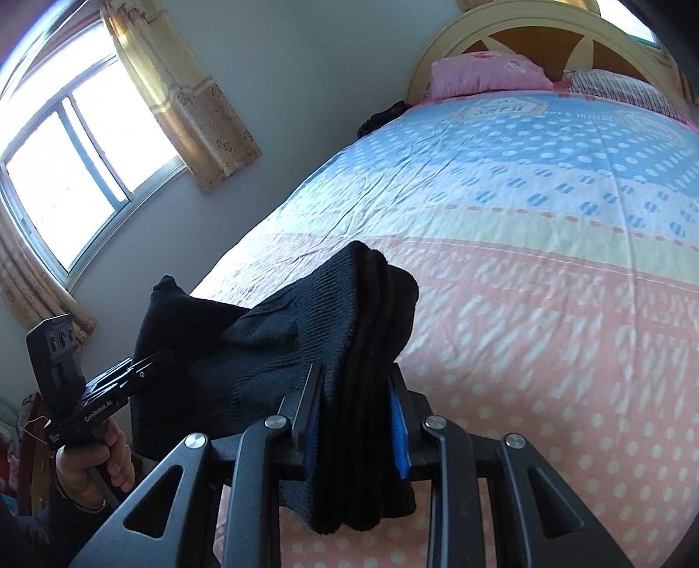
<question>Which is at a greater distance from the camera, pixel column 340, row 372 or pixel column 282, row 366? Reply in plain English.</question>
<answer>Ranking pixel column 340, row 372 and pixel column 282, row 366 by depth, the farther comes out as pixel column 282, row 366.</answer>
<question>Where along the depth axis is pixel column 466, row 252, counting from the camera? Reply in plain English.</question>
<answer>Relative to the camera, pixel column 466, row 252 sits at a depth of 270 mm.</answer>
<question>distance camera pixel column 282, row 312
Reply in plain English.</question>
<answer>Measured from the camera, pixel column 282, row 312 is 158 mm away.</answer>
